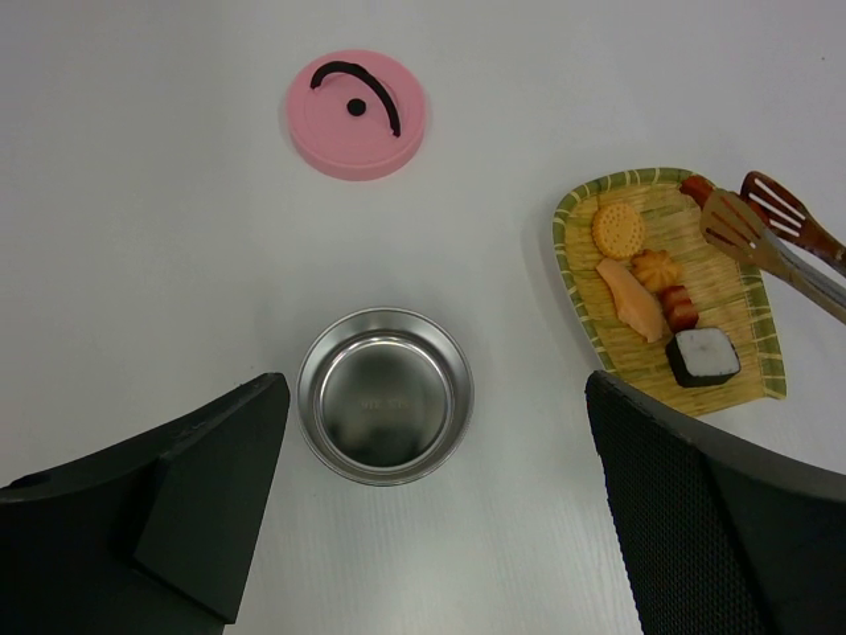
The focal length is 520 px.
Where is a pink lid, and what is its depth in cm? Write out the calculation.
Location: (357, 126)
Edges: (287, 115), (424, 115)
Span in the image = 424 − 287 = 137 px
Actual span ≈ 11.9 cm
Distance from the camera = focal length × actual span / span in the image = 520 × 11.9 / 137 = 45.2 cm
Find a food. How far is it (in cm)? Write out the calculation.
Location: (639, 310)
Edges: (596, 268), (662, 333)
Span in the image = √((662 − 596)² + (333 − 268)²) = 93 px
Actual span ≈ 7.4 cm
Distance from the camera = focal length × actual span / span in the image = 520 × 7.4 / 93 = 41.4 cm
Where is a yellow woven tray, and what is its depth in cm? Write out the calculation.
Location: (727, 290)
Edges: (631, 171), (700, 413)
Span in the image = √((700 − 631)² + (413 − 171)²) = 252 px
Actual span ≈ 20.5 cm
Distance from the camera = focal length × actual span / span in the image = 520 × 20.5 / 252 = 42.3 cm
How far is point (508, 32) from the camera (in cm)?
50.8
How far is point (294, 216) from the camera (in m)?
0.434
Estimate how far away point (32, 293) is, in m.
0.398
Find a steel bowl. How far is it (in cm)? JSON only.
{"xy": [386, 380], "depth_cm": 39.4}
